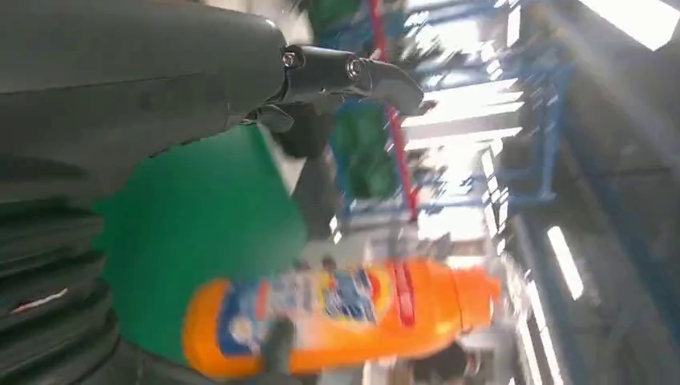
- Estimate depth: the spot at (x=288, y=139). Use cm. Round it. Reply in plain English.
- The camera is 81 cm from the spot at (x=288, y=139).
